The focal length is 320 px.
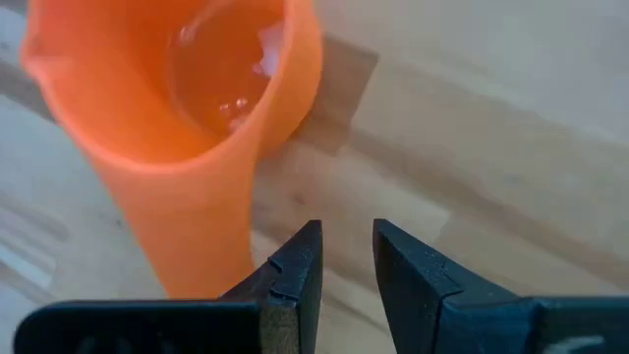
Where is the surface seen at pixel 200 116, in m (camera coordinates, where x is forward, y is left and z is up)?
(0.143, 0.054, 0.028)

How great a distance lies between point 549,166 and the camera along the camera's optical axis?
112 millimetres

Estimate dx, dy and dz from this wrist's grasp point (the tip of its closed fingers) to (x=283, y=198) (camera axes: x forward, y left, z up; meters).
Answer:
(0.028, 0.027, 0.010)

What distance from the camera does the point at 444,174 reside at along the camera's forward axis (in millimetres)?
121

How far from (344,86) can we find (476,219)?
0.237 ft

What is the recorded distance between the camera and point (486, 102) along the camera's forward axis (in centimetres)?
11.6

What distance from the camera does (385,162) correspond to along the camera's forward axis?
0.13m

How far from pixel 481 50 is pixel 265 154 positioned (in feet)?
0.30

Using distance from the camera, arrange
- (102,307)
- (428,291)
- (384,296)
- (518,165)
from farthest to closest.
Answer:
(518,165) → (384,296) → (428,291) → (102,307)

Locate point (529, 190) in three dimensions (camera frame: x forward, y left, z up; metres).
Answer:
(0.114, -0.075, -0.004)

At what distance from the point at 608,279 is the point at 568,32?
8.7cm

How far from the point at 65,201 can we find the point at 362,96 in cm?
16.4

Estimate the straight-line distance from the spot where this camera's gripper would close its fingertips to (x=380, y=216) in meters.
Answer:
0.02

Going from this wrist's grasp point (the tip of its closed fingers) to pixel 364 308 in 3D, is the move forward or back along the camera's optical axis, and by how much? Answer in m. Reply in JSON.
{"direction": "forward", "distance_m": 0.022}

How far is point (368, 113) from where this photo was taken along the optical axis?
12.6 cm

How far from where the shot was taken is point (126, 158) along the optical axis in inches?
3.85

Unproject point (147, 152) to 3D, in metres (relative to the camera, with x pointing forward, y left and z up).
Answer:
(0.110, 0.060, 0.009)

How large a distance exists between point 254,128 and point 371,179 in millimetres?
57

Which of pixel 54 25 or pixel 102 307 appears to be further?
pixel 54 25

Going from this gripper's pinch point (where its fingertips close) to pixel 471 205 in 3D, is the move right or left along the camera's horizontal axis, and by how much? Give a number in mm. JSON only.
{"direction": "right", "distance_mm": 46}

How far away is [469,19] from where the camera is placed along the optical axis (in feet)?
0.38

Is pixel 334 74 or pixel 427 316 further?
pixel 334 74

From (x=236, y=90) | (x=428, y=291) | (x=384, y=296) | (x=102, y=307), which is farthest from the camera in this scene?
(x=236, y=90)

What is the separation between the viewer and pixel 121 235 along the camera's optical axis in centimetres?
16.0

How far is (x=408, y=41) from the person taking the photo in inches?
4.76

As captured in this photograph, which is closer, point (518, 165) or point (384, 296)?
point (384, 296)

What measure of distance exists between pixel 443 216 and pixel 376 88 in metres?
0.06
